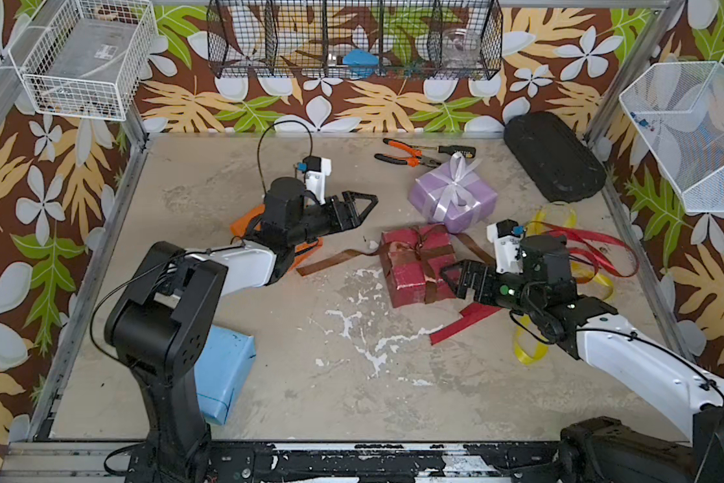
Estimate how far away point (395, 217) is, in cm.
108.0
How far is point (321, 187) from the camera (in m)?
0.853
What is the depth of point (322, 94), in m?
1.183
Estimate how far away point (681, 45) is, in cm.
96.4
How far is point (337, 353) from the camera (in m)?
0.885
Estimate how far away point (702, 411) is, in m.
0.449
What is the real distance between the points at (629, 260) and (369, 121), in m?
0.674
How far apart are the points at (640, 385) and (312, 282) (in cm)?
59.4
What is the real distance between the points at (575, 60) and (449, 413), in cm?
81.5
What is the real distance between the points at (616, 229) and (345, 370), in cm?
68.8
